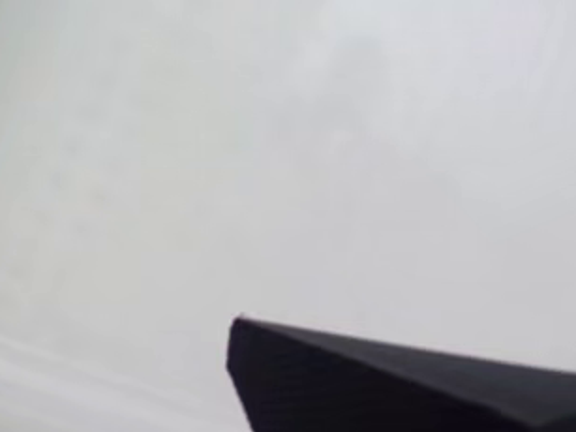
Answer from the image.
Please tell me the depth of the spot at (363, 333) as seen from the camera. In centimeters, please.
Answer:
approximately 61.8 cm
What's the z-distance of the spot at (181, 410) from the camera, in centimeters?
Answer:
approximately 57.9 cm
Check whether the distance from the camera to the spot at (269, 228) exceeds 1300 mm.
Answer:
no
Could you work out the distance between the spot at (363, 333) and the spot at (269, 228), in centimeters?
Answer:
approximately 15.8 cm
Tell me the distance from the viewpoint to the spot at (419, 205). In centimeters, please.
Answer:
approximately 58.8 cm
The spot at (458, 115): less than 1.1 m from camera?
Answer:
yes
